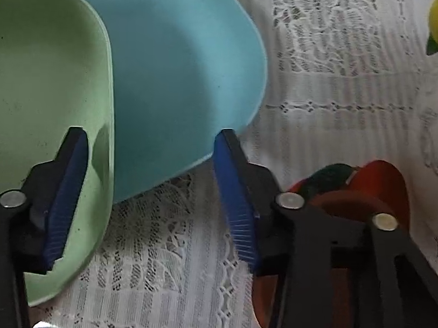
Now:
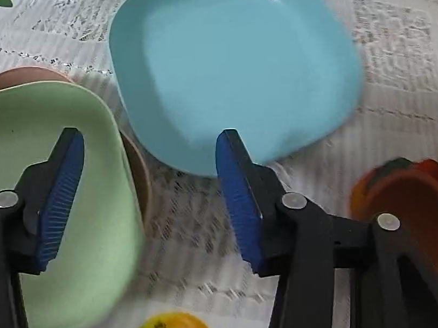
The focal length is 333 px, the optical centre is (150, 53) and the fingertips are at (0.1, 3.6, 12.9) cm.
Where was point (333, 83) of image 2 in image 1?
[234, 79]
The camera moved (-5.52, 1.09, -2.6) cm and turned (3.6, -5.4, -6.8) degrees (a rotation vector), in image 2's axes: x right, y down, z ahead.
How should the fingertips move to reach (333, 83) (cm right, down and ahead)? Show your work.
Same point in image 1: (234, 79)
Lens distortion: too large to triangulate
Estimated depth ≈ 17.6 cm
Right of the camera ≈ 10.9 cm
Down from the camera ≈ 1.8 cm
Offset = (right, down, depth) − fingertips = (10.9, 1.8, 17.6) − (0.1, 3.6, 12.9) = (10.8, -1.8, 4.7) cm
Between the fingers? no
